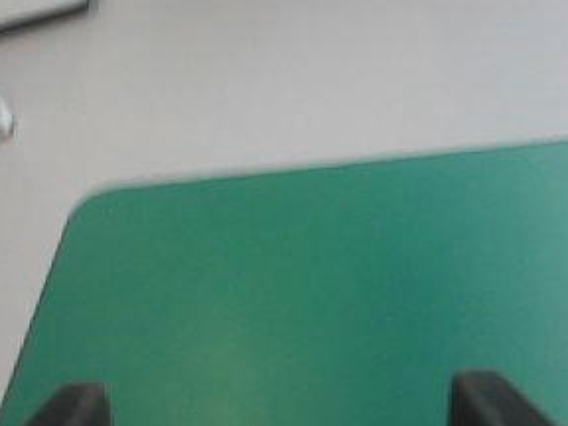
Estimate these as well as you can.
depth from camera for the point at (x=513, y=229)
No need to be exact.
around 54 cm
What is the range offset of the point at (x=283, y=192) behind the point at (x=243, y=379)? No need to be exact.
around 9 cm
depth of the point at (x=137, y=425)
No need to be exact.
around 53 cm
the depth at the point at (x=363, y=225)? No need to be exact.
around 58 cm
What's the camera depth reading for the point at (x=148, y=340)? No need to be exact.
around 56 cm
